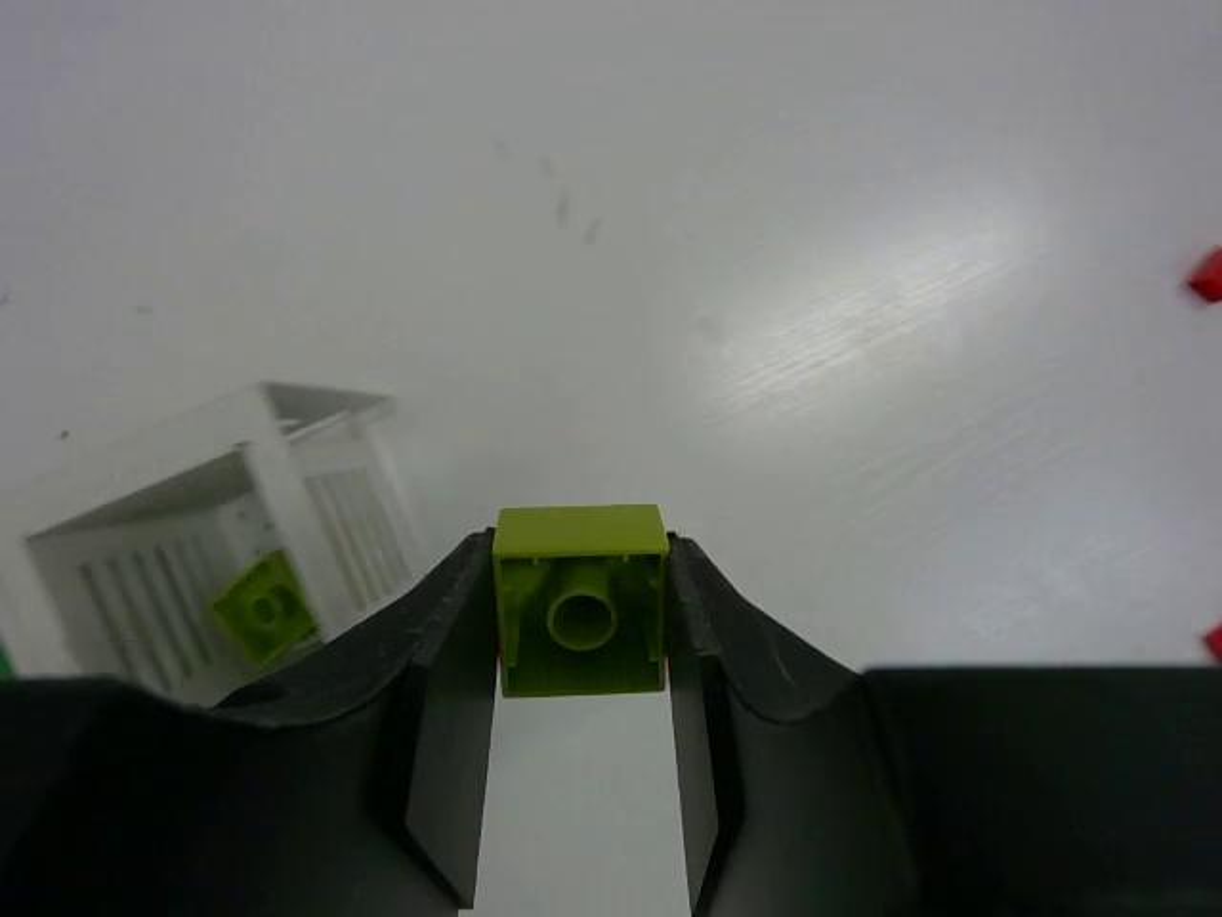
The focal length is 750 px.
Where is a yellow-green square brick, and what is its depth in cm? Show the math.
Location: (579, 568)
Opposite edges: (578, 508), (586, 695)
Size in the image = sqrt((586 - 578)**2 + (695 - 508)**2) = 187 px
Actual size ~ 3.6 cm
Depth = focal length * actual size / size in the image = 750 * 3.6 / 187 = 14.4 cm
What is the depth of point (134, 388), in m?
0.35
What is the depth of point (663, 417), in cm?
34.6
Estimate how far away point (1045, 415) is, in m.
0.34
